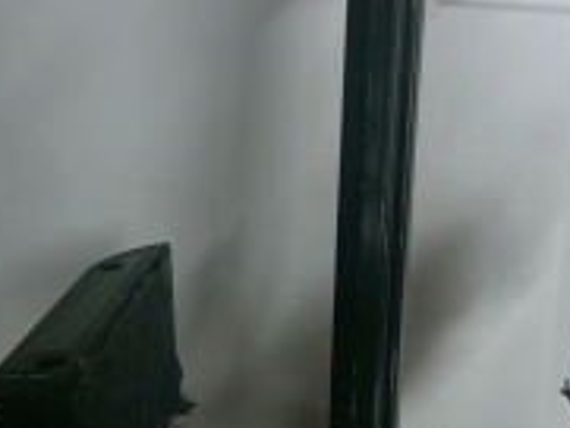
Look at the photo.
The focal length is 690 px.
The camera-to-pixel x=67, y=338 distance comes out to 3.0 inches.
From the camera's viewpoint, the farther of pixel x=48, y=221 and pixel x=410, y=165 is pixel x=48, y=221.
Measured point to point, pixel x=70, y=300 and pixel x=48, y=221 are 1.8 inches apart.
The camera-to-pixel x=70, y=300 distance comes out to 3.4 inches.
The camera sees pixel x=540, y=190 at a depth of 5.0 inches.
